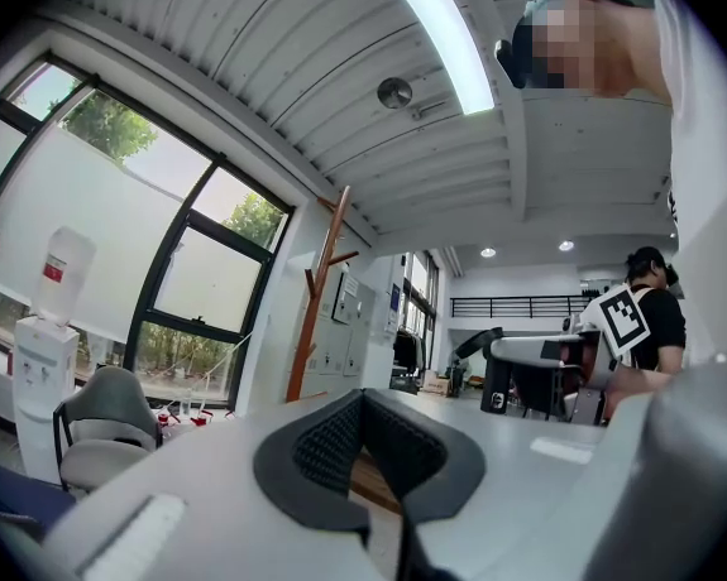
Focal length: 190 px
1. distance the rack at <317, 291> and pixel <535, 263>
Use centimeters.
about 852.1 cm
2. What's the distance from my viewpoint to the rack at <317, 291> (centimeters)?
about 51.3 cm
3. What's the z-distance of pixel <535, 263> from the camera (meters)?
about 5.747 m
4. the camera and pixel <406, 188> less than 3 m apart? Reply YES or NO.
YES
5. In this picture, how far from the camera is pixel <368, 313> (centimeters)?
about 197.5 cm
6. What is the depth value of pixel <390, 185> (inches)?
about 78.4 in
